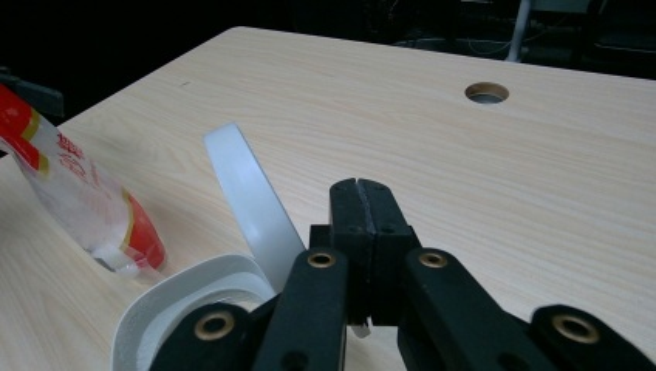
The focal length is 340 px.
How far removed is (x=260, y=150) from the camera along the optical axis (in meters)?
0.394

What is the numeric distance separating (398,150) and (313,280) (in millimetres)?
308

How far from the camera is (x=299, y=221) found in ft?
1.021

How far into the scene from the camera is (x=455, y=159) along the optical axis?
33.6 centimetres

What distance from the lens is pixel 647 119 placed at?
33.3cm

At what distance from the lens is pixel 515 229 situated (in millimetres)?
272

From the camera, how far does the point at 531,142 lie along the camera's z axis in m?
0.336

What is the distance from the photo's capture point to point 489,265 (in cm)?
25.4

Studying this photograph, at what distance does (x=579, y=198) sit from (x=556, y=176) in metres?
0.028

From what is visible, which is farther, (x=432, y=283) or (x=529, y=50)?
(x=529, y=50)

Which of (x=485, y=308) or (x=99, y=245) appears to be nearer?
(x=485, y=308)

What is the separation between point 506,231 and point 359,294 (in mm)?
234

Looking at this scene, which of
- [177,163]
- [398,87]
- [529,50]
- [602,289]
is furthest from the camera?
[529,50]

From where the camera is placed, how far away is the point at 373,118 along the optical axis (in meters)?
0.403

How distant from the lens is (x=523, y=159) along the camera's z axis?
0.322 meters

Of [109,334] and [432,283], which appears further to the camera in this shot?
[109,334]

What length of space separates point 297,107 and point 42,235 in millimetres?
320

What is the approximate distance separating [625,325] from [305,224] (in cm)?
23.6

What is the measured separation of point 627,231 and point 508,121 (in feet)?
0.507

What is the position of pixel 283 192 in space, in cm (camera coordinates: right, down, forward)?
(-4.3, 0.6, 34.1)

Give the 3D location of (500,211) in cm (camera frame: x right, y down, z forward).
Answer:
(14.9, 2.1, 28.6)

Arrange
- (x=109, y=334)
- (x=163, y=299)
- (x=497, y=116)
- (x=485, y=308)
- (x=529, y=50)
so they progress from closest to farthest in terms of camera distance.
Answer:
1. (x=485, y=308)
2. (x=163, y=299)
3. (x=109, y=334)
4. (x=497, y=116)
5. (x=529, y=50)

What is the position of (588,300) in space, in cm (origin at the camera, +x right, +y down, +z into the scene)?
(17.8, 7.8, 22.6)
